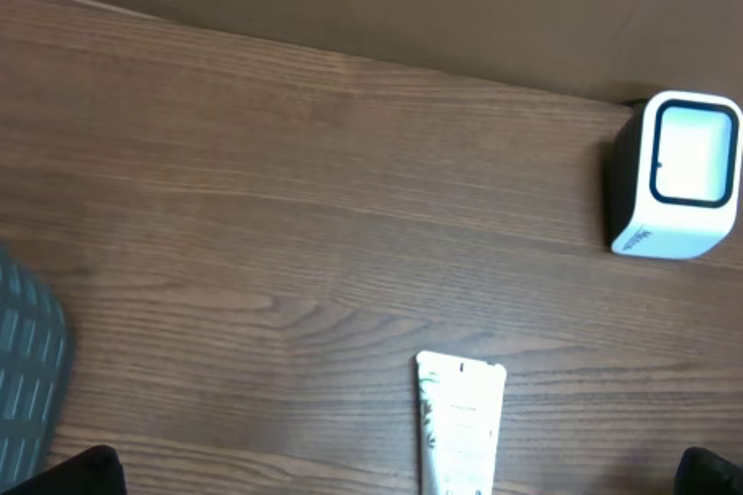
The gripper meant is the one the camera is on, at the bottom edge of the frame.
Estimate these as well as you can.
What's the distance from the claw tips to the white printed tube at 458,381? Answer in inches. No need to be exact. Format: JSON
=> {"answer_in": 13}
